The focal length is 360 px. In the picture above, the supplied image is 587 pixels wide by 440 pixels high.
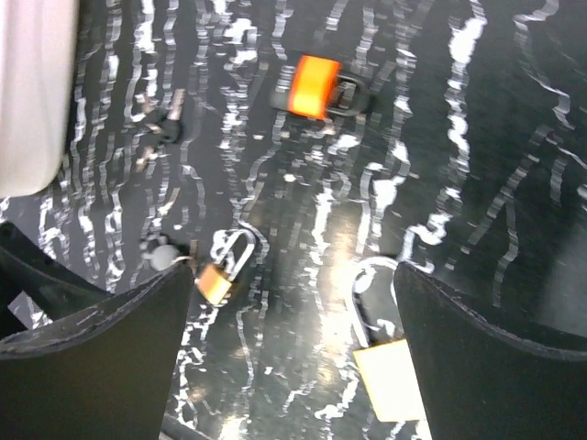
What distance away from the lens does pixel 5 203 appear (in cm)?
53.3

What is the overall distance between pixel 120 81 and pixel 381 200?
0.329 metres

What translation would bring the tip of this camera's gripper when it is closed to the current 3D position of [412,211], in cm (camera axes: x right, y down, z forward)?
(8.2, -2.8, 10.0)

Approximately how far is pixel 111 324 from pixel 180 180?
28.6 cm

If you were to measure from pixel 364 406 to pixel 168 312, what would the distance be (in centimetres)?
20.4

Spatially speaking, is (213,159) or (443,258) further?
(213,159)

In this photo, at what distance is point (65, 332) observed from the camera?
0.276 feet

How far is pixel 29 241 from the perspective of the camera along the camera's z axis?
25.5 cm

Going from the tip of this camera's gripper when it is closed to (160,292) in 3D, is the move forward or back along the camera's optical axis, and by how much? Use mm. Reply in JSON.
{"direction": "back", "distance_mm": 34}

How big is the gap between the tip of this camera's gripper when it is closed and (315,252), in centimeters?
13.8

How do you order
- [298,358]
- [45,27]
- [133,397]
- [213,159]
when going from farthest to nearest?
[45,27], [213,159], [298,358], [133,397]

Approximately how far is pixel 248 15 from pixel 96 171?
0.254 m

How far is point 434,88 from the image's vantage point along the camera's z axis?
242mm

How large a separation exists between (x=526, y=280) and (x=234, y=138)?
0.250m

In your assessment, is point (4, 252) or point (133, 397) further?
point (4, 252)

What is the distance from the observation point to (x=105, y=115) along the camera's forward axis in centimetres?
41.5

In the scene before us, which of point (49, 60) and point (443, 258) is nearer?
point (443, 258)

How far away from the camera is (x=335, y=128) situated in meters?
0.277

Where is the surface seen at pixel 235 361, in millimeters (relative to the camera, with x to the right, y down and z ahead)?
(-56, 125, 326)

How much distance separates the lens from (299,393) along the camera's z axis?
0.965ft

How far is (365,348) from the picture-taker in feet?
0.857

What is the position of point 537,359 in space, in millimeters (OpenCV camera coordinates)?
(43, 24, 63)

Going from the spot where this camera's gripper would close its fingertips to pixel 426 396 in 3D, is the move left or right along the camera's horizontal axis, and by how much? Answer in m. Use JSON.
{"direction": "right", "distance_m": 0.044}

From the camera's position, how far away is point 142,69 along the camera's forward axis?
1.255 ft

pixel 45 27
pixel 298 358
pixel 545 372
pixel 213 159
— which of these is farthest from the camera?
pixel 45 27

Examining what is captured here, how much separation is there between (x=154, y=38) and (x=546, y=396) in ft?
1.412

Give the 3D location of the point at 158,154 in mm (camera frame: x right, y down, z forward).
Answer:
(-144, -72, 372)
